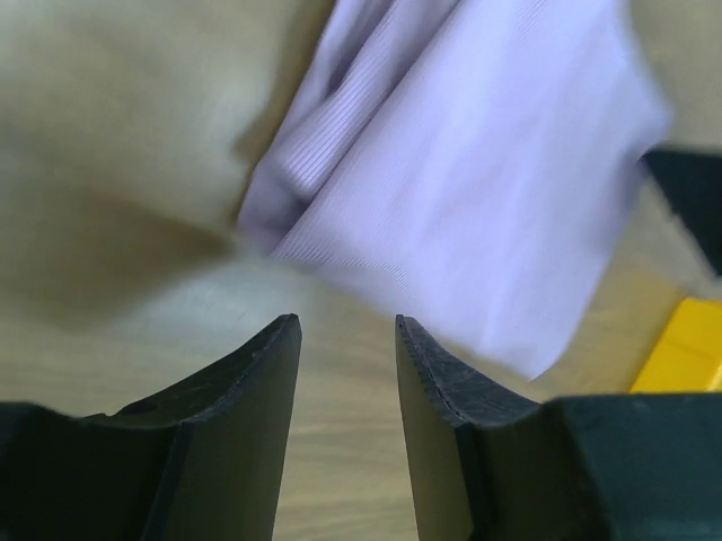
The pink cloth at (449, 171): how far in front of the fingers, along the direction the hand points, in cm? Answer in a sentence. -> Moving straight along its axis, the tool tip reaches the level of the pink cloth at (449, 171) after 7.0 centimetres.
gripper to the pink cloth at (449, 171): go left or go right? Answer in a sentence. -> In the photo, the pink cloth at (449, 171) is found to the right of the gripper.
